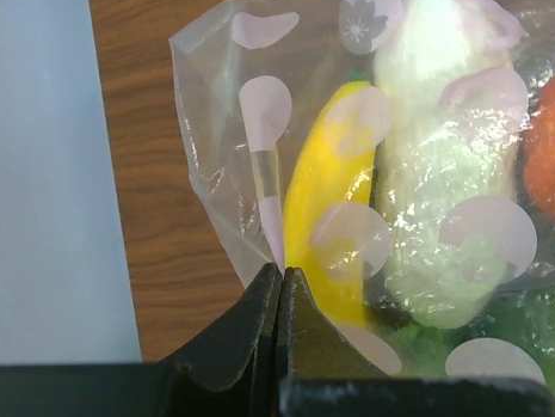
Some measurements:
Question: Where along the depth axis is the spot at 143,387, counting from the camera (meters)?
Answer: 0.034 metres

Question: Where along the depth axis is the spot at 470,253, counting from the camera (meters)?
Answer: 0.143 metres

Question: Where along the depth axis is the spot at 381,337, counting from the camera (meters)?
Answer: 0.147 metres

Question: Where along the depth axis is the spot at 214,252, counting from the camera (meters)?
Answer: 0.267 metres

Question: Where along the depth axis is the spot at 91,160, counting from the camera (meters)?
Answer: 0.292 metres

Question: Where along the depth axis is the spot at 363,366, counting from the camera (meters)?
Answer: 0.077 metres

